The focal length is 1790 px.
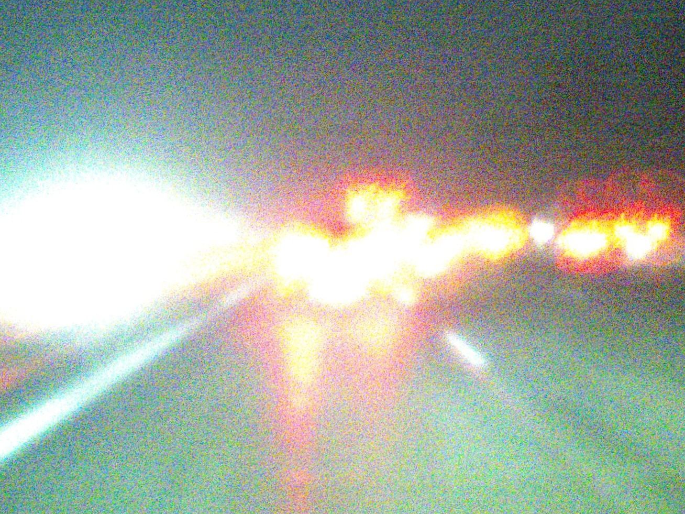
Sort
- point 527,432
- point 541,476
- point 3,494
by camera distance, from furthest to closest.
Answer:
point 527,432, point 541,476, point 3,494

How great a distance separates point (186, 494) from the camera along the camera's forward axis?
10.2 metres

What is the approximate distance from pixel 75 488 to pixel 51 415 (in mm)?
4057

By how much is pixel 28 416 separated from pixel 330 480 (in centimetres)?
401

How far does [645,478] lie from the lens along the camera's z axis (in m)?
10.5

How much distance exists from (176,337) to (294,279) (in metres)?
4.85

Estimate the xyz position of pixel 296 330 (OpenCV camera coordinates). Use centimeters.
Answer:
(-75, 119, 2924)

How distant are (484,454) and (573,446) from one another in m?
0.88

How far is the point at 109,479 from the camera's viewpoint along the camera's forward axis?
10633 millimetres

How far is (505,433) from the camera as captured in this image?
42.8 ft

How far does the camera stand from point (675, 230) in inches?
3123

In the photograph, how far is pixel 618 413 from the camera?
1441cm

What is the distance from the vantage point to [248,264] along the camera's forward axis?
28967mm

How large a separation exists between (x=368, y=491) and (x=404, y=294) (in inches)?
743

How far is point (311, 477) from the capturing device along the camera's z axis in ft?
35.1

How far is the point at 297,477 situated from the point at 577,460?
227 centimetres

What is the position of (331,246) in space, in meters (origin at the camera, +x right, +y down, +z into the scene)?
(-0.17, -0.17, 29.02)

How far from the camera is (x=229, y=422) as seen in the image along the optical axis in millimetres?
13617

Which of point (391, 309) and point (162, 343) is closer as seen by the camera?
point (162, 343)

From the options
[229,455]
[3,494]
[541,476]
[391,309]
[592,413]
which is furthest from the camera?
[391,309]

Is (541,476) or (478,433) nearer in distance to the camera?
(541,476)

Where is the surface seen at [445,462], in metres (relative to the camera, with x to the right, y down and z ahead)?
(0.67, 1.32, 11.58)

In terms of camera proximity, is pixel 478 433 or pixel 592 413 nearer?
pixel 478 433
